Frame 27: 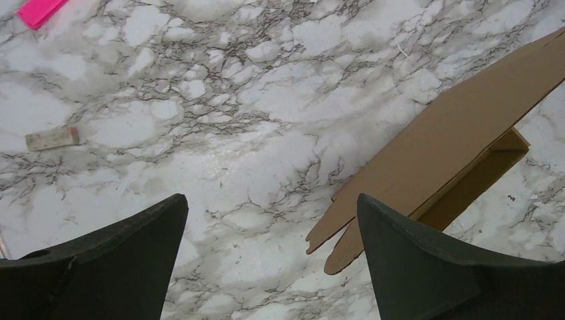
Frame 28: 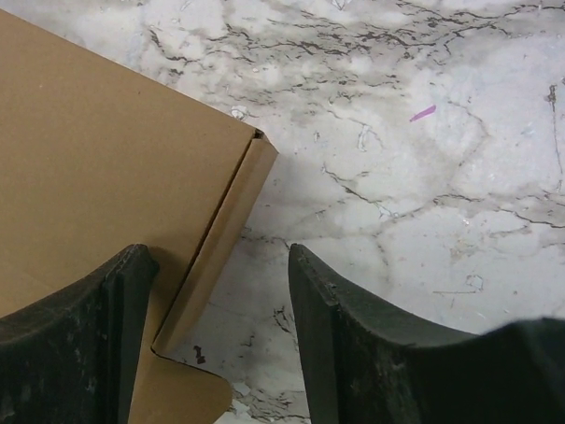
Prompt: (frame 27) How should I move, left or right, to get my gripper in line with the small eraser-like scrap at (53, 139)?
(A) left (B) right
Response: (A)

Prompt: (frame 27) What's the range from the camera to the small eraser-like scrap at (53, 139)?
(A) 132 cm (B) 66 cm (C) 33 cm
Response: (C)

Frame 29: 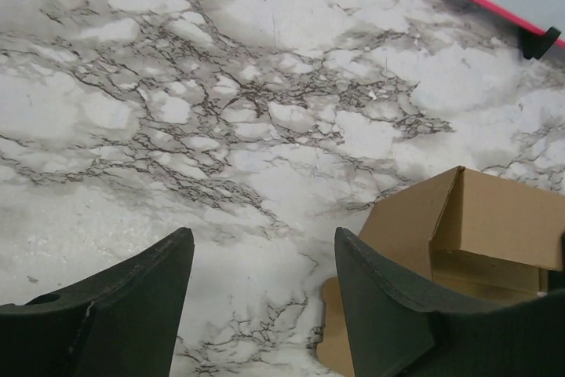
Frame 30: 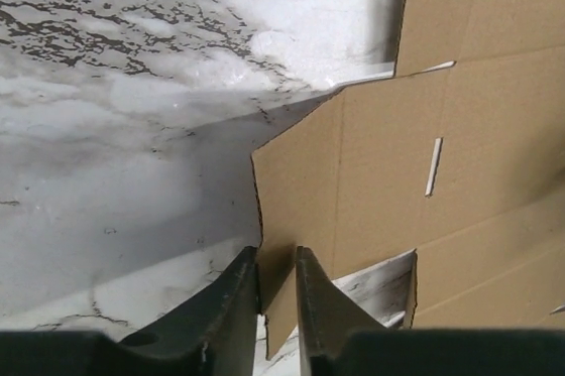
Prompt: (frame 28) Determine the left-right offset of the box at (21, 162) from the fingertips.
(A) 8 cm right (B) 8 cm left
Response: (B)

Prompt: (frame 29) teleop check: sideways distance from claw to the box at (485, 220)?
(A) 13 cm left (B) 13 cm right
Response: (B)

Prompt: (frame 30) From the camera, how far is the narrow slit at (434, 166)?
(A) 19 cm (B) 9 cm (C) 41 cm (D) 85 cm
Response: (A)

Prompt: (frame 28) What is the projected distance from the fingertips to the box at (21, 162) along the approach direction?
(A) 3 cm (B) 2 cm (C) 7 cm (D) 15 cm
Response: (A)

